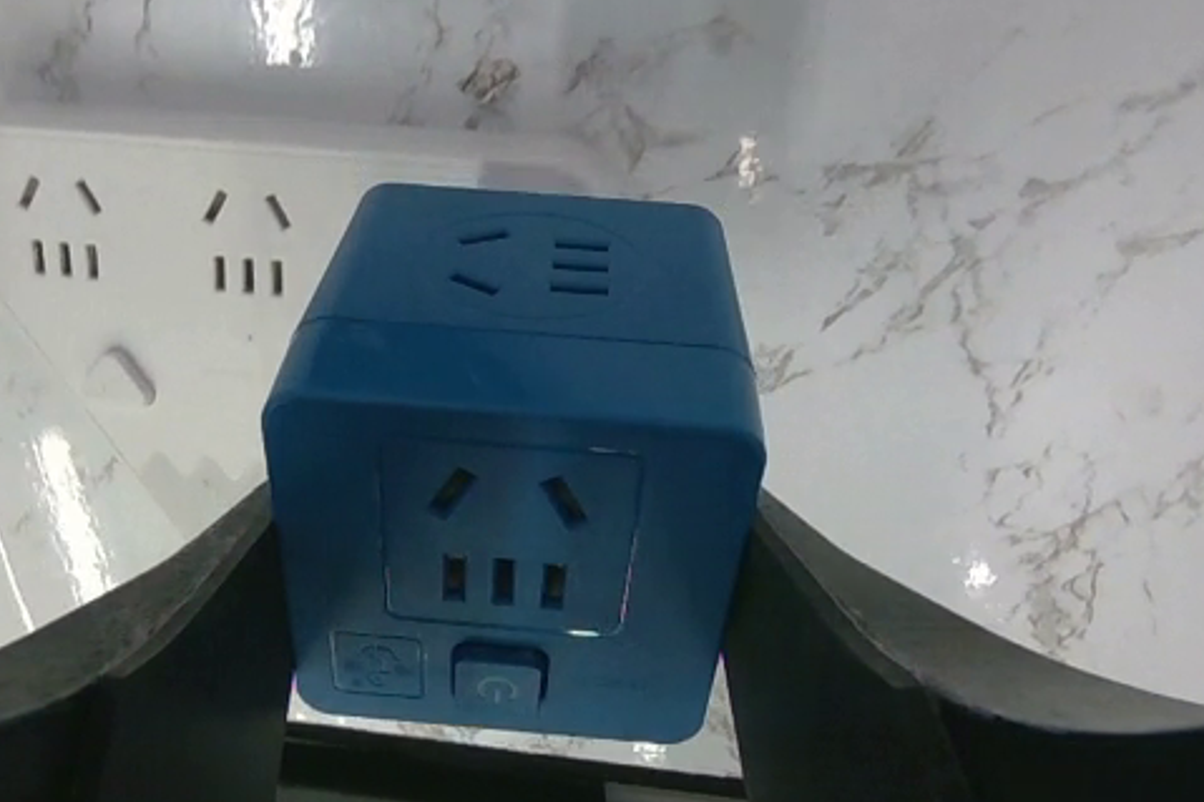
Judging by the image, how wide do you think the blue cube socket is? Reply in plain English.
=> 2.3 inches wide.
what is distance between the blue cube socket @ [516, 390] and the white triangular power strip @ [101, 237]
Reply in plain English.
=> Straight line: 5.3 inches.
